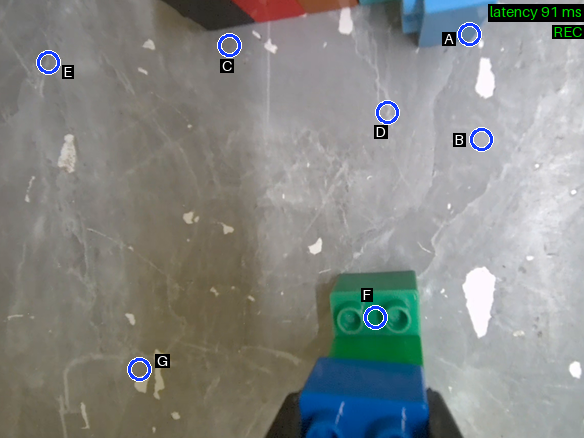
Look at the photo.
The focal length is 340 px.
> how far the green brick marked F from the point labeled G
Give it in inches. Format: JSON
{"result_in": 4.8}
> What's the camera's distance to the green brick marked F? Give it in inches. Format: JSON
{"result_in": 4.4}
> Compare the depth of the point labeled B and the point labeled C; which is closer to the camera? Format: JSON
{"result": "point labeled B"}
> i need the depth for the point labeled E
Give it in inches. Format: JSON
{"result_in": 6.4}
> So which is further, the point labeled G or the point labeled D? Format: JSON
{"result": "point labeled G"}
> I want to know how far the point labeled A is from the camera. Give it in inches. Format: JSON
{"result_in": 4.1}
